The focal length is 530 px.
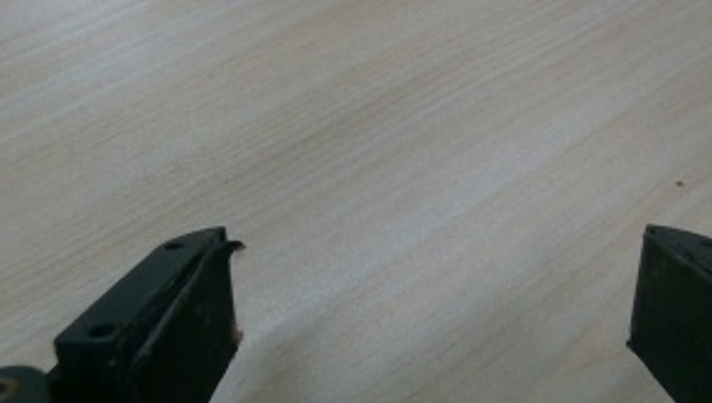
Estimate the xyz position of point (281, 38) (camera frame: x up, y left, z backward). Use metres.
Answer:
(0.048, 0.022, -0.161)

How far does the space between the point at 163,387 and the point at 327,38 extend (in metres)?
0.117

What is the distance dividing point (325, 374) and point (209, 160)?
63 millimetres

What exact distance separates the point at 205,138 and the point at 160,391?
0.286ft

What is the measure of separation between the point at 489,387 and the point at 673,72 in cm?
10.9

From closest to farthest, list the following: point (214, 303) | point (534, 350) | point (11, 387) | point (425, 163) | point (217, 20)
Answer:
point (11, 387)
point (214, 303)
point (534, 350)
point (425, 163)
point (217, 20)

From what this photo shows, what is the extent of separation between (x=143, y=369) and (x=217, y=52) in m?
0.113

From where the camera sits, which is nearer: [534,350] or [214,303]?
[214,303]

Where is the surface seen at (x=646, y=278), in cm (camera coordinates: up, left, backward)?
(-1.3, -5.0, -8.8)

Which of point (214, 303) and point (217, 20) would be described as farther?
point (217, 20)

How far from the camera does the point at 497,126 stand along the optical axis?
14.6 centimetres

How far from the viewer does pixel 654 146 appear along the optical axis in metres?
0.142

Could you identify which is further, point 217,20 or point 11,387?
point 217,20

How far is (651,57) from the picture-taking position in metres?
0.155

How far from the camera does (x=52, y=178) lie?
5.60 inches

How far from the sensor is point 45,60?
15.9 cm

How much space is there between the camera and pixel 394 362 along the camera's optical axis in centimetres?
11.9

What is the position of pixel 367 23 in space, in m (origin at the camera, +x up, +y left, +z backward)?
(0.054, -0.004, -0.163)

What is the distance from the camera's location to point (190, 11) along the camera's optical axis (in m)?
0.166

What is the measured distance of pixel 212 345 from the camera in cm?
8.8

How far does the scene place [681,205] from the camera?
0.439 ft

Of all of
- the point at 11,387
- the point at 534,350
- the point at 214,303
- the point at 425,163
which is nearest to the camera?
the point at 11,387

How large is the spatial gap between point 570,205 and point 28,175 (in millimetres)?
140
